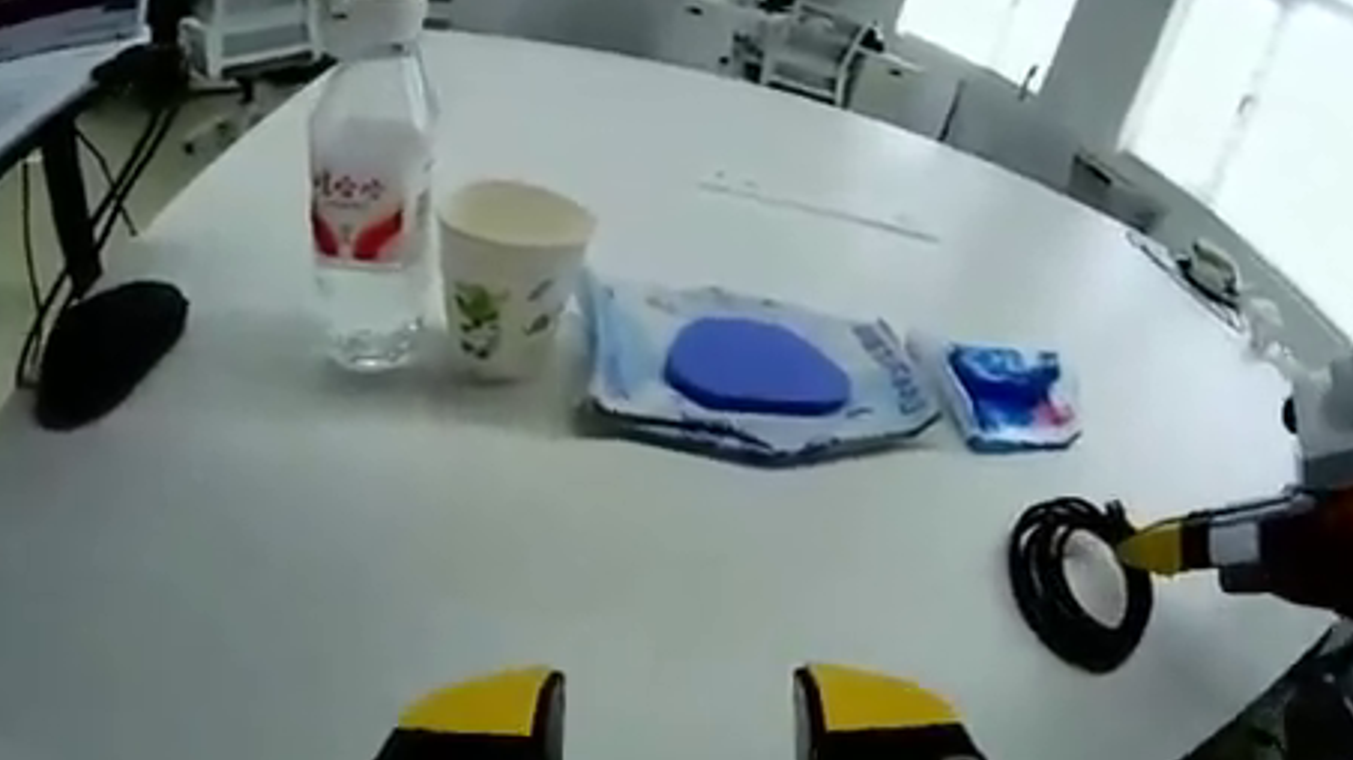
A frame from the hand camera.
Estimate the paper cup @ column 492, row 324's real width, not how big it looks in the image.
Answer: 0.060 metres
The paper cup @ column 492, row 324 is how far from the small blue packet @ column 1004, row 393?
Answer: 0.334 metres
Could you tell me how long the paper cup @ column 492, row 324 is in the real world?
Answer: 0.095 metres
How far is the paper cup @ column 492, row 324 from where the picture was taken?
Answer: 0.276 metres
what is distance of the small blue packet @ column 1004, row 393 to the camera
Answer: 0.398 metres
